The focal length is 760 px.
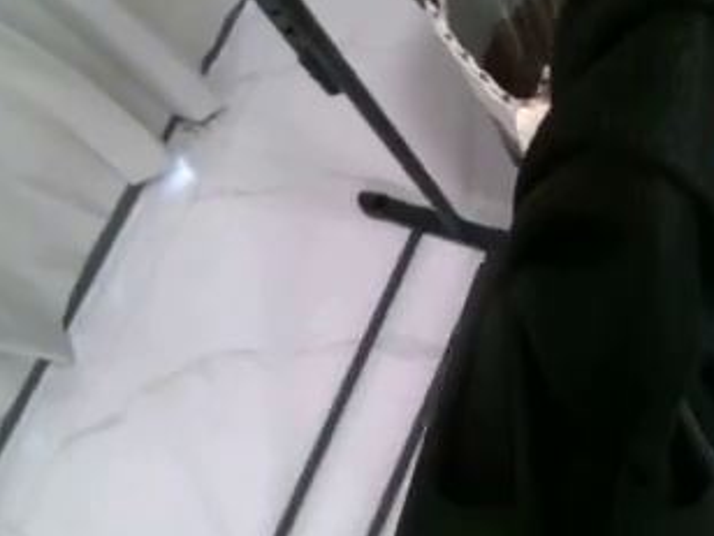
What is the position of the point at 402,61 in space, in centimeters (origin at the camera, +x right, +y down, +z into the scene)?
(9.2, -39.6, 147.7)

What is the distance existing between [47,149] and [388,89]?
0.626 m

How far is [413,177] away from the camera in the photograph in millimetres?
1064

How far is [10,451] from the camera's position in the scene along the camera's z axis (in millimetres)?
1484

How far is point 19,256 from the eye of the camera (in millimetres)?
1468

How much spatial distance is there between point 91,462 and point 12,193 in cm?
49.4

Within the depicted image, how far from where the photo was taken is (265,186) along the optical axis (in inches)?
58.39

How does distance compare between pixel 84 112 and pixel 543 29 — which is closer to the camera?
pixel 543 29

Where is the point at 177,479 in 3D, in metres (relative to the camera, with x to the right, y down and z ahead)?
(-0.293, 0.355, 1.317)

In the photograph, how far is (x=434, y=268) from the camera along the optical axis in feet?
4.143

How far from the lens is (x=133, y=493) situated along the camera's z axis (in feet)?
4.406

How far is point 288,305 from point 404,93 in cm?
45.4

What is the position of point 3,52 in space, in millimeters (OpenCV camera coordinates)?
(-568, -351, 1348)

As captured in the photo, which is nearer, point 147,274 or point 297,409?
point 297,409

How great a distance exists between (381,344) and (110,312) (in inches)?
22.38

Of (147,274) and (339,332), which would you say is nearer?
(339,332)

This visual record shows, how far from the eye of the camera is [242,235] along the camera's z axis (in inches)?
57.54

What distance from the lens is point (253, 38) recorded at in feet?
5.414

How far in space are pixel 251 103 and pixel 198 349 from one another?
0.511 m

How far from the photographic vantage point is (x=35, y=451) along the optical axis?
1.459 metres

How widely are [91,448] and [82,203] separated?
0.463 metres
